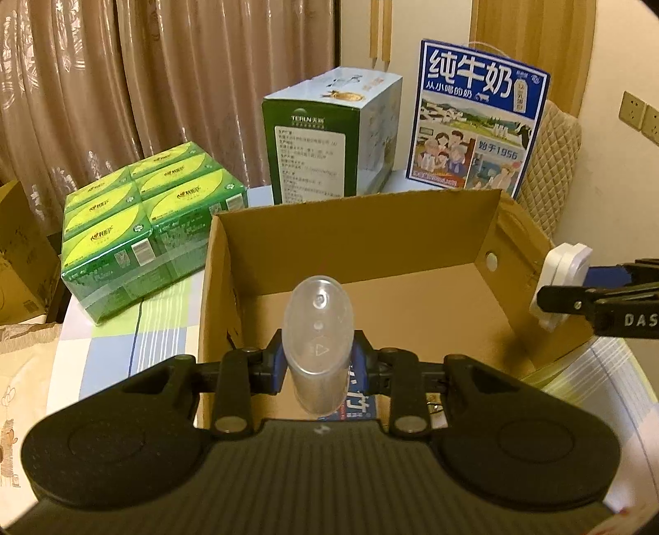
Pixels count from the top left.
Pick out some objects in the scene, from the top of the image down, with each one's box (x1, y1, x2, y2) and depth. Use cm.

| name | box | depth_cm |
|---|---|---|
| green and white box | [262, 67, 402, 204] | 32.9 |
| beige quilted chair | [517, 100, 581, 238] | 62.5 |
| green and white box | [128, 142, 204, 180] | 43.0 |
| green tissue pack | [61, 142, 247, 322] | 32.3 |
| green and white box | [136, 153, 222, 200] | 39.1 |
| green and white box | [65, 167, 131, 212] | 41.6 |
| green and white box | [143, 169, 247, 278] | 33.7 |
| green and white box | [63, 182, 140, 241] | 33.7 |
| brown cardboard box | [200, 191, 592, 421] | 39.1 |
| green and white box | [62, 203, 172, 322] | 29.8 |

